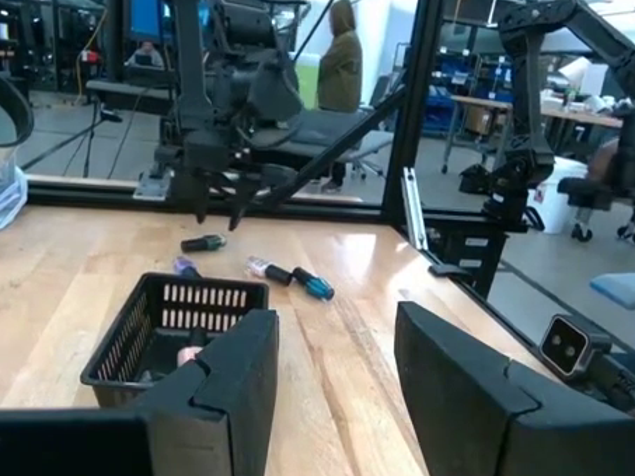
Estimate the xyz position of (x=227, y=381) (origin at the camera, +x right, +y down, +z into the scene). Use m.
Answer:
(-0.013, 0.021, 0.066)

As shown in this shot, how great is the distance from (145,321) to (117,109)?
3.548ft

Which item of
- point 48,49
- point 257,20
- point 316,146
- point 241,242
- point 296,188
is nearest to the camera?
point 257,20

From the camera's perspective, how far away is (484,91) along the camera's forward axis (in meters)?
4.477

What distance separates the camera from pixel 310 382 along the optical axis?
0.381 meters

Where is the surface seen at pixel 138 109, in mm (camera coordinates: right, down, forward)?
(-506, -361, 1248)

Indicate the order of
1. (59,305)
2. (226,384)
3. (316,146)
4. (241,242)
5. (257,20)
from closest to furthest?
1. (226,384)
2. (59,305)
3. (257,20)
4. (241,242)
5. (316,146)

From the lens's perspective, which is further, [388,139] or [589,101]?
[589,101]

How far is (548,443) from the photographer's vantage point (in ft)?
0.176

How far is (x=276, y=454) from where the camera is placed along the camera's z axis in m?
0.305

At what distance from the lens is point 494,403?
0.065m

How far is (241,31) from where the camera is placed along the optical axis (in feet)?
1.691

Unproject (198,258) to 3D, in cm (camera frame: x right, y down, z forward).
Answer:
(-15.4, 2.6, 57.8)

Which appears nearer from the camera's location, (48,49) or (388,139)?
(388,139)

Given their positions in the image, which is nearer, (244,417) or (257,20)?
(244,417)

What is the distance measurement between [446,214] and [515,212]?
138 mm

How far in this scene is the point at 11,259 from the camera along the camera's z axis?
498 mm

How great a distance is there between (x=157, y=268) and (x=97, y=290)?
81 millimetres

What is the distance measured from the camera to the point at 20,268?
1.588ft

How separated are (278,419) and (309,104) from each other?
1.088 metres

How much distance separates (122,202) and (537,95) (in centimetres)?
72.6

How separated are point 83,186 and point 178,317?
42.5 cm

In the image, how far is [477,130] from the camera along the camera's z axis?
15.021ft
